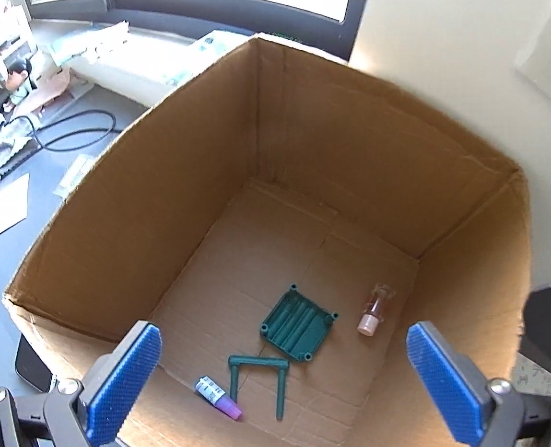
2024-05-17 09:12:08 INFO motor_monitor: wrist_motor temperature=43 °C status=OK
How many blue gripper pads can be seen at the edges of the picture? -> There are two blue gripper pads.
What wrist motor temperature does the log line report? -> The log line reports a wrist motor temperature of 43 °C.
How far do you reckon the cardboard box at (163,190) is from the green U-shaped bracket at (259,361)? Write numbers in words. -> Eight inches
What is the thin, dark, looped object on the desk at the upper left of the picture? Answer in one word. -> Cable
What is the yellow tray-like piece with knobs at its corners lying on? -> The tray-like piece is actually green, not yellow, and it is lying on the cardboard floor of the box.
